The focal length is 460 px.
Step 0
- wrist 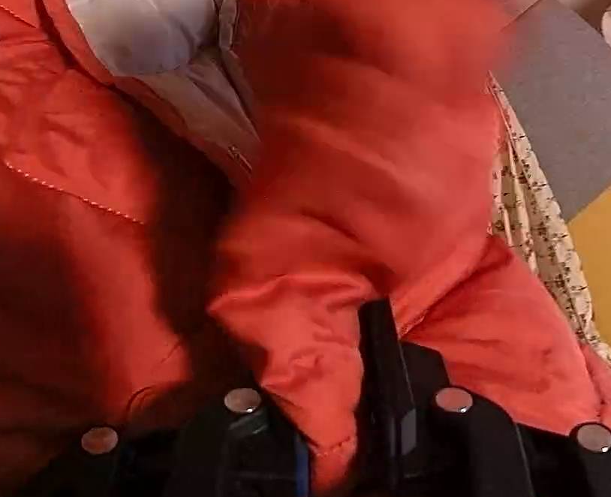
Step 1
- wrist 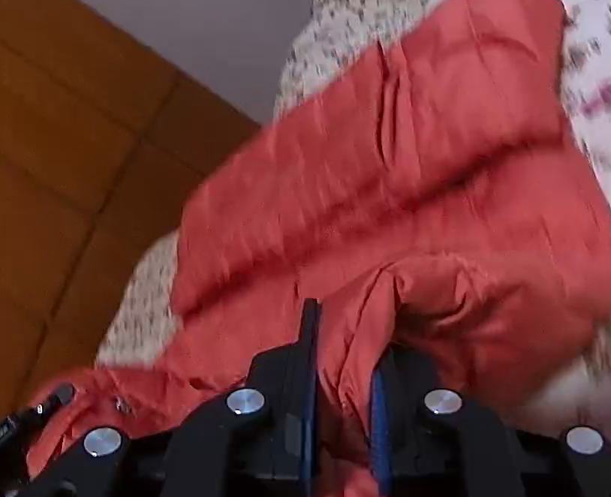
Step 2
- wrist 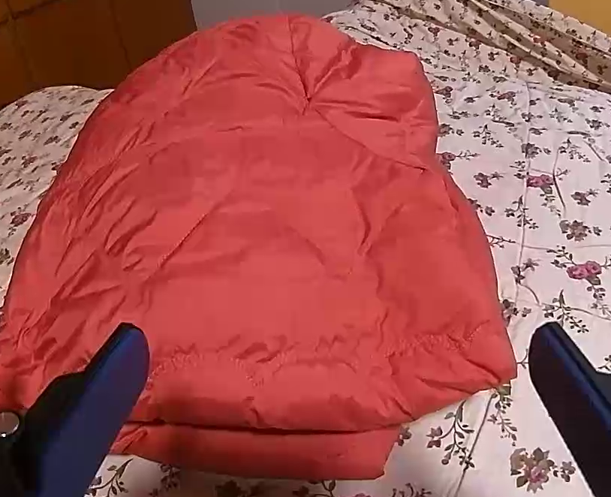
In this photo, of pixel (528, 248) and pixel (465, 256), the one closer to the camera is pixel (465, 256).
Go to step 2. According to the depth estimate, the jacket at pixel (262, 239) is 21.8cm from the camera.
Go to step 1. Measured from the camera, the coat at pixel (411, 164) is 28.5cm away.
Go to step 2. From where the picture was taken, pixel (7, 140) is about 65.9cm away.
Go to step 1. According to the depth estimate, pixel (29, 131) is 137.1cm from the camera.
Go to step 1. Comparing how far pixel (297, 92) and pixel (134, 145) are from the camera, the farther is pixel (134, 145).
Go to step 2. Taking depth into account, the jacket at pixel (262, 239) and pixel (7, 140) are 68.3cm apart.
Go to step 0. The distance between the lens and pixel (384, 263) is 10.2cm.
